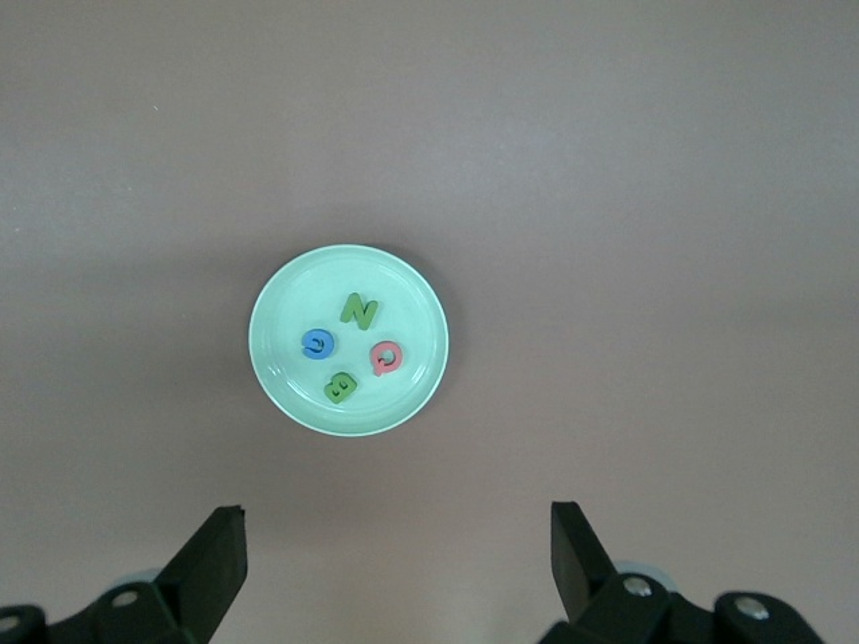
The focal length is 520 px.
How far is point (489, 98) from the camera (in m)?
0.496
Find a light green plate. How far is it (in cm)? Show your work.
Position in the image: (305, 295)
Edges: (250, 340), (447, 340)
Apparent size = 447 - 250 = 197 px
Actual size ≈ 19.5 cm
Depth = focal length * actual size / apparent size = 520 * 19.5 / 197 = 51.5 cm
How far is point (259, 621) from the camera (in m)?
0.612
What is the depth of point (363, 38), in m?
0.481
